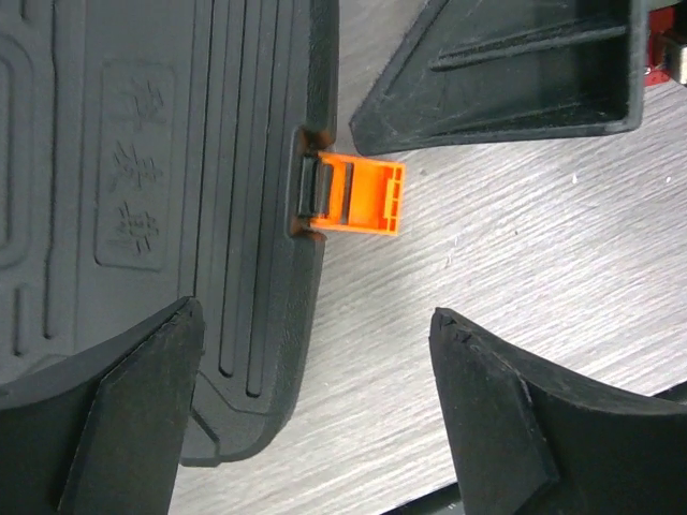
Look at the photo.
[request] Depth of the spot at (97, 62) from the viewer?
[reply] Roughly 6.7 in.
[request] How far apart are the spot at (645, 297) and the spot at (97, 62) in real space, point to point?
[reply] That's roughly 11.3 in.
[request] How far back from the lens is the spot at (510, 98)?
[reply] I'd say 5.3 in.
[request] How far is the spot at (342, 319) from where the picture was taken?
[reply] About 9.9 in from the camera.
